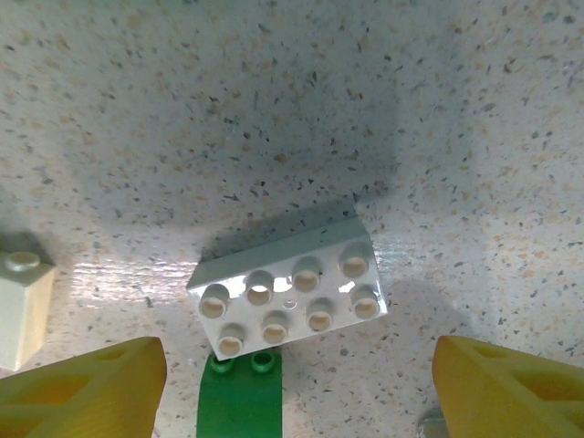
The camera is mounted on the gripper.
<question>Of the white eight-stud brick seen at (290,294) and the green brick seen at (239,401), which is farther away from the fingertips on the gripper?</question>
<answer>The green brick.</answer>
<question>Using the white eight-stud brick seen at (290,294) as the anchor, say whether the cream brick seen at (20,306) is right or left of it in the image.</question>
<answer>Left.</answer>
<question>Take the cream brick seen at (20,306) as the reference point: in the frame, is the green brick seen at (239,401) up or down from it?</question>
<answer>Down.</answer>
